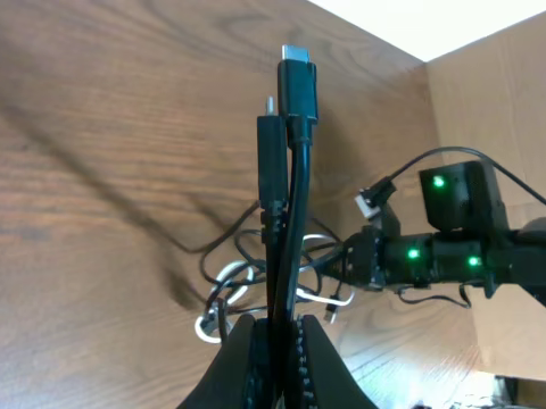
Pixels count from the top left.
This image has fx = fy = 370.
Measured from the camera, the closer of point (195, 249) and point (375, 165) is point (195, 249).
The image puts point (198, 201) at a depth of 0.403 m.
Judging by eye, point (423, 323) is 0.731 m from the camera.
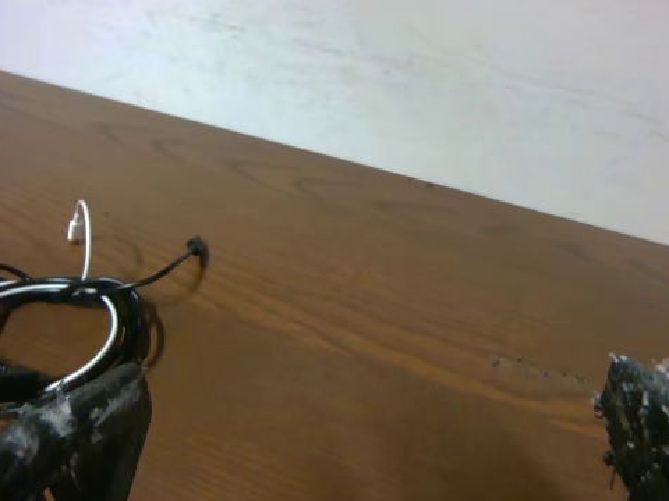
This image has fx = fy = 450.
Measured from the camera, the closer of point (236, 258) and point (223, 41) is point (236, 258).
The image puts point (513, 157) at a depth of 0.548 m.
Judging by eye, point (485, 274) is 0.430 m from the camera.
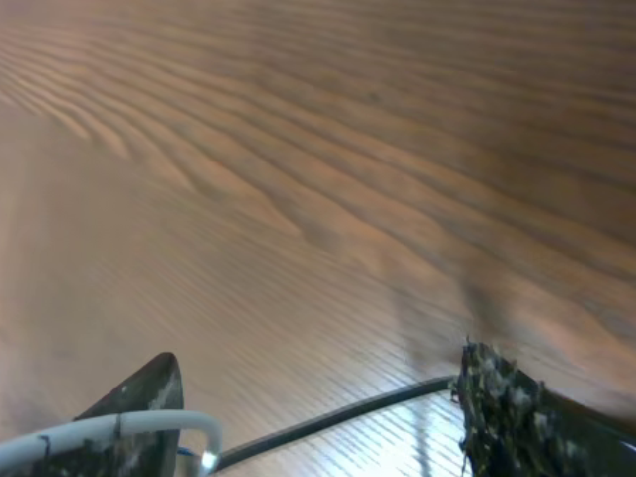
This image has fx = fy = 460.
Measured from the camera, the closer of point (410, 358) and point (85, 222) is point (410, 358).
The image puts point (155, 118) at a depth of 0.302 m.
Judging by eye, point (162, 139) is 0.295 m from the camera.
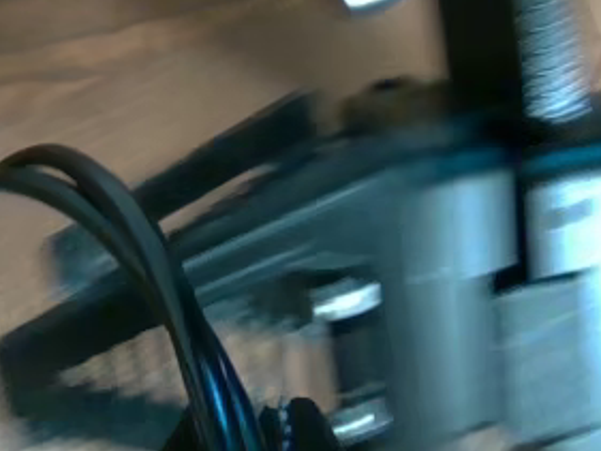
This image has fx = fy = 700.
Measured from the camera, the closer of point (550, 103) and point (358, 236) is point (358, 236).
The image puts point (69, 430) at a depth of 0.116 m.
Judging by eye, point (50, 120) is 0.326 m from the camera.
